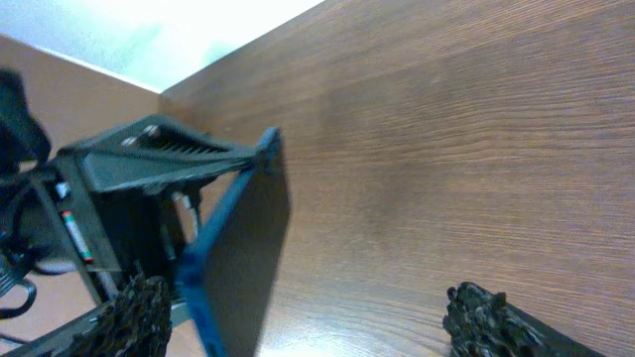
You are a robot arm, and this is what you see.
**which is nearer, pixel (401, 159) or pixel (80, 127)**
Pixel (401, 159).

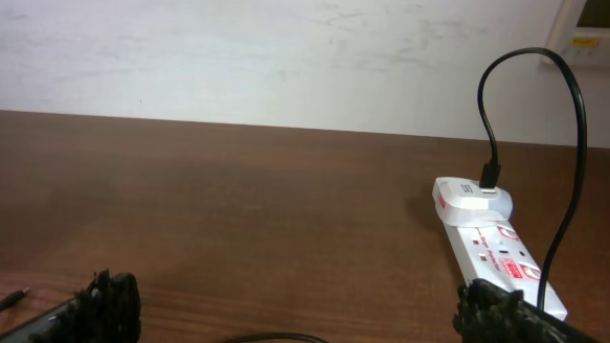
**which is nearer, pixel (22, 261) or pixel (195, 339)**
Pixel (195, 339).

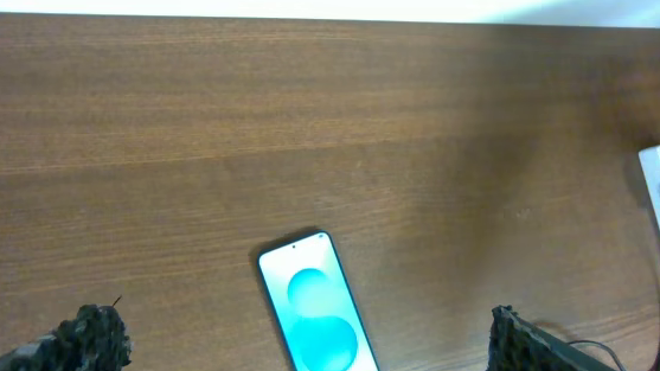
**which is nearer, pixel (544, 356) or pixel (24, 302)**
Pixel (544, 356).

